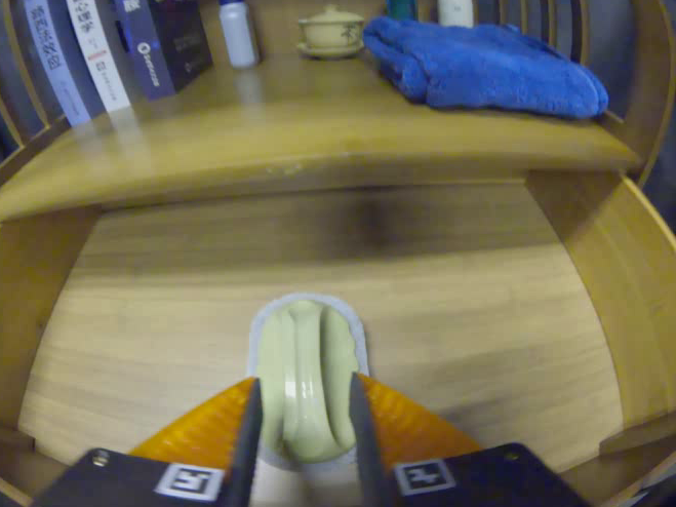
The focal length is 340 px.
The surface at x=56, y=228 or the countertop at x=278, y=140, farther from camera? surface at x=56, y=228
I need to know which of the folded blue towel at x=483, y=68 and the white bottle at x=238, y=26 is farther from the camera. white bottle
How far does the saucer at x=330, y=53 lie from the point of view of this shot? Report lengths in cm. Just the number. 31.9
Determine the distance from the white bottle at x=238, y=26 to the folded blue towel at x=483, y=68. Report lengths in cm. Just the number. 28.1
Depth comparison between the surface at x=385, y=180 and the surface at x=449, y=380: which is farther? surface at x=385, y=180
Could you work out the distance between the countertop at x=278, y=140 and the saucer at x=330, y=53? Report lengths in cm. Just the number. 23.4
